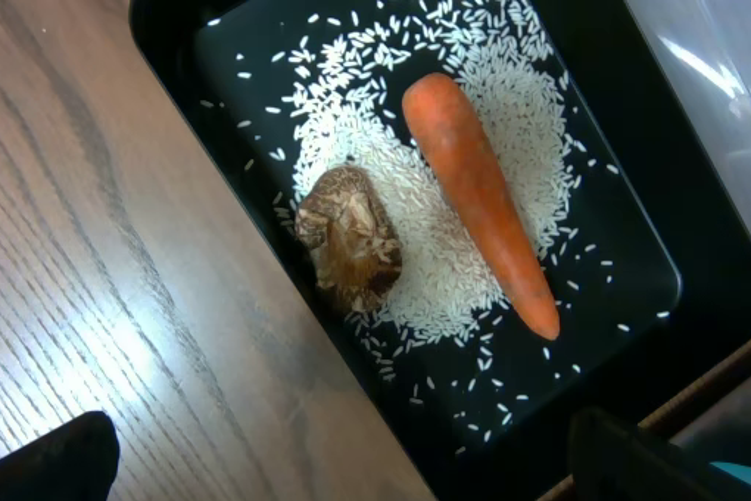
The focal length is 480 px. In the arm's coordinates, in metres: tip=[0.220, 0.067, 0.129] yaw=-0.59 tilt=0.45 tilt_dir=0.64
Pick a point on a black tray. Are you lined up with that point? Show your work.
Black tray: pixel (688, 271)
Spot straight below the gripper: (296, 324)
Error right in the image ≈ 0.207 m
Error up in the image ≈ 0.027 m
Image right, in the arm's axes = (cos(yaw), sin(yaw)) = (cos(-0.59), sin(-0.59)) = (0.831, -0.556)
Image up, in the arm's axes = (-sin(yaw), cos(yaw)) = (0.556, 0.831)
Move = error right × image right + error up × image up = 0.207 × (0.831, -0.556) + 0.027 × (0.556, 0.831) = (0.187, -0.093) m
Target = tip + move = (0.220, 0.067) + (0.187, -0.093) = (0.407, -0.026) m
Distance to move = √(0.187² + (-0.093)²) = 0.209 m
Lined up (within 0.02 m)? 0.209 ≥ 0.02, so no
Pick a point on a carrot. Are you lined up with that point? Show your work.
Carrot: pixel (443, 120)
Spot straight below the gripper: (296, 324)
Error right in the image ≈ 0.061 m
Error up in the image ≈ 0.094 m
Image right, in the arm's axes = (cos(yaw), sin(yaw)) = (cos(-0.59), sin(-0.59)) = (0.831, -0.556)
Image up, in the arm's axes = (-sin(yaw), cos(yaw)) = (0.556, 0.831)
Move = error right × image right + error up × image up = 0.061 × (0.831, -0.556) + 0.094 × (0.556, 0.831) = (0.103, 0.044) m
Target = tip + move = (0.220, 0.067) + (0.103, 0.044) = (0.323, 0.111) m
Distance to move = √(0.103² + 0.044²) = 0.112 m
Lined up (within 0.02 m)? 0.112 ≥ 0.02, so no
